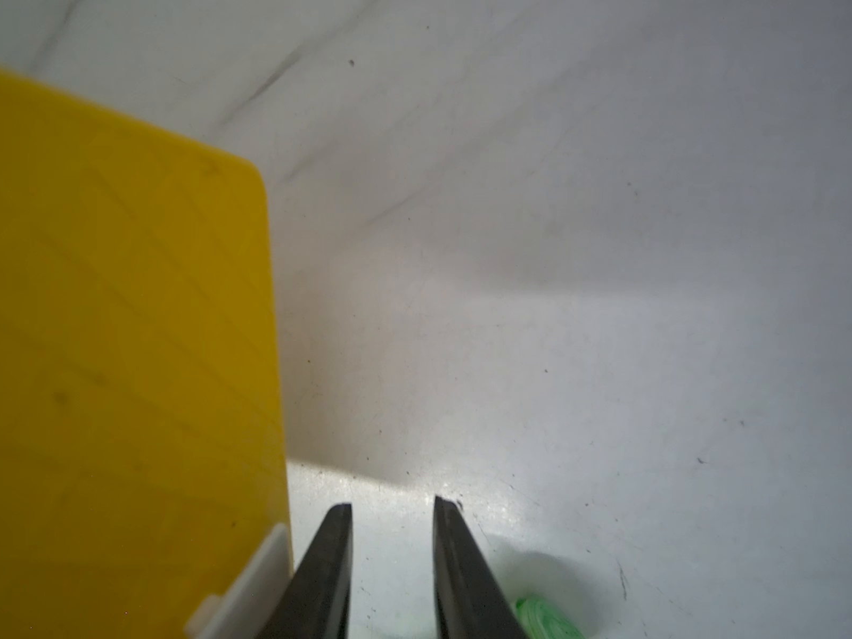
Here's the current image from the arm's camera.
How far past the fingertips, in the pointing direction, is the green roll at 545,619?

1.9 centimetres.

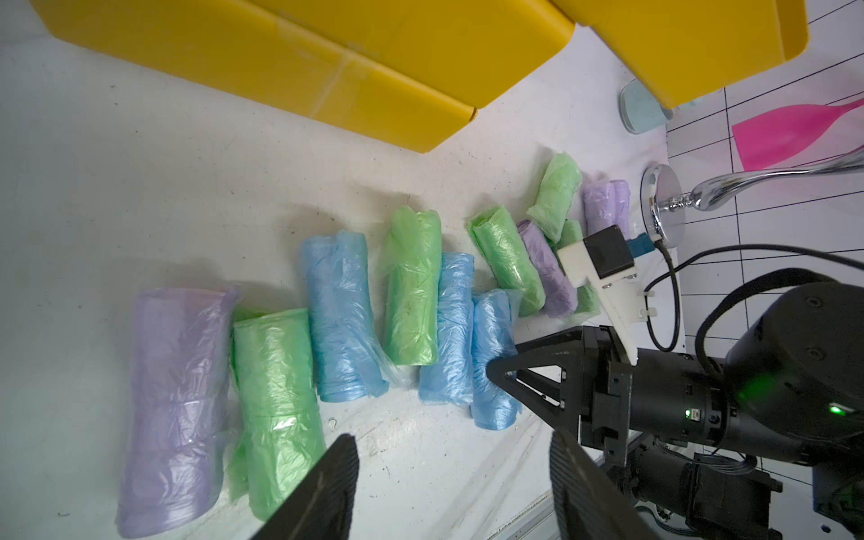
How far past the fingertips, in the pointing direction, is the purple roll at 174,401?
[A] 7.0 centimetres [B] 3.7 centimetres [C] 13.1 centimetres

[B]

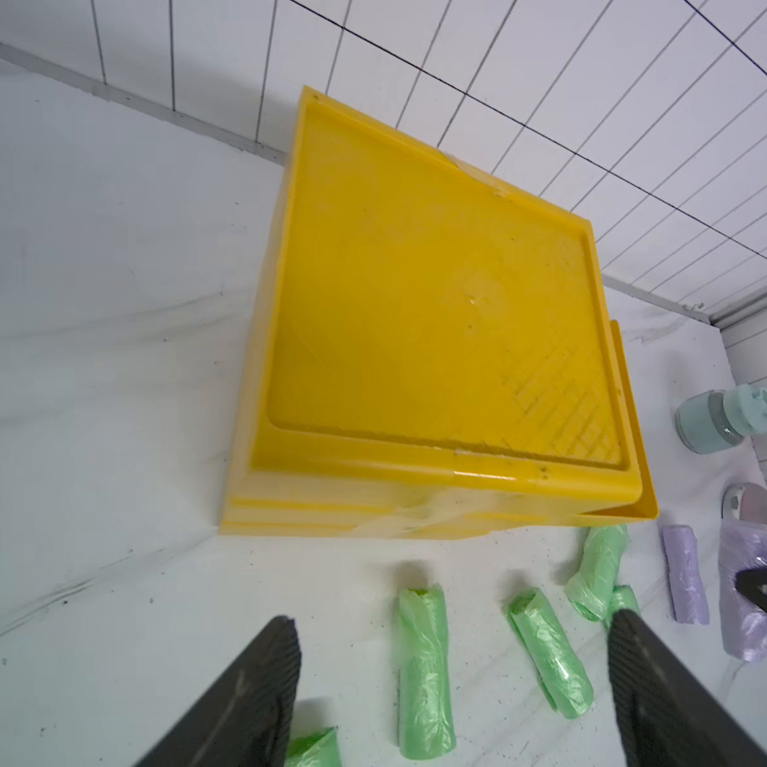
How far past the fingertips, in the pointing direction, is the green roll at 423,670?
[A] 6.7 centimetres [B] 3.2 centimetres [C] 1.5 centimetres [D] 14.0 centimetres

[D]

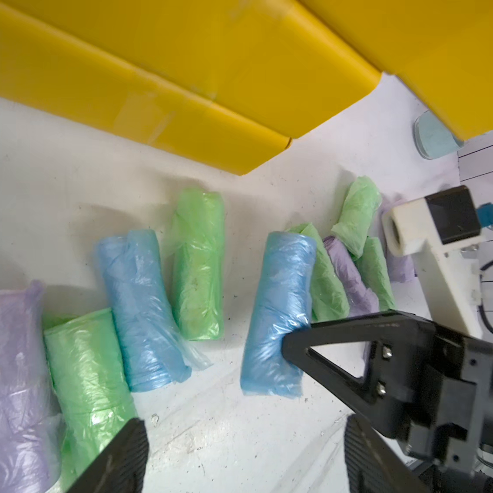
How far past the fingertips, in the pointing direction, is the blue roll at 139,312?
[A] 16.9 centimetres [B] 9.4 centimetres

[B]

